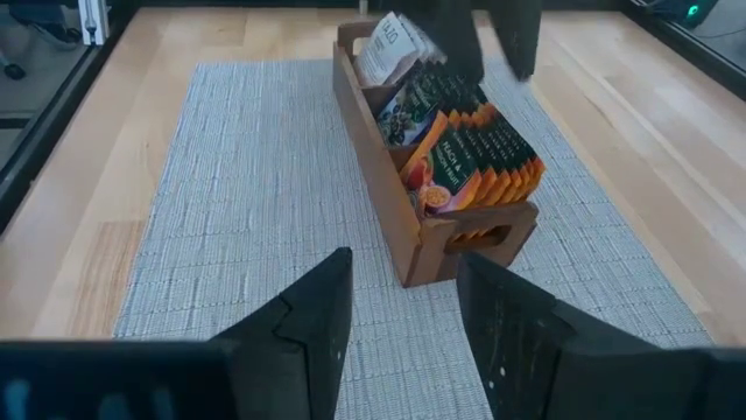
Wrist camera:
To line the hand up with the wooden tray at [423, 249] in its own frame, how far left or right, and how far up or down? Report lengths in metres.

You'd move 0.018 metres to the right and 0.042 metres down.

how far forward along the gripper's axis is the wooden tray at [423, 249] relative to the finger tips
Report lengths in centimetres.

9.9 centimetres in the pointing direction.

